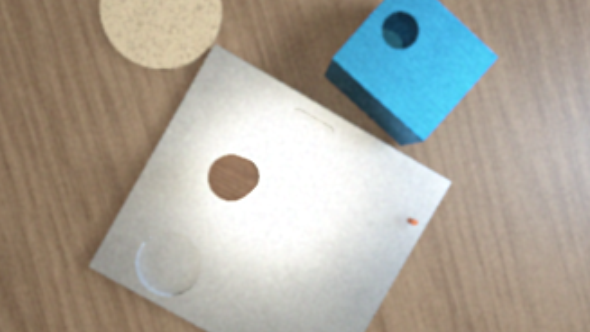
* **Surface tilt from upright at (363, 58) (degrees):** 90
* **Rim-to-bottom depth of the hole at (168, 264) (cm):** 0.7
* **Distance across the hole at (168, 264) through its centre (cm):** 4.9
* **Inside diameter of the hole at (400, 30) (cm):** 2.5
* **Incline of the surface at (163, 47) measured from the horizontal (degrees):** 0
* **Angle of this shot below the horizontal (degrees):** 88
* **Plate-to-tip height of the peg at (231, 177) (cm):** 6.7
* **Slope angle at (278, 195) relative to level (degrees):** 0
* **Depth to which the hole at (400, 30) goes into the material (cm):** 4.0
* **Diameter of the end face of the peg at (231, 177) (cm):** 2.9
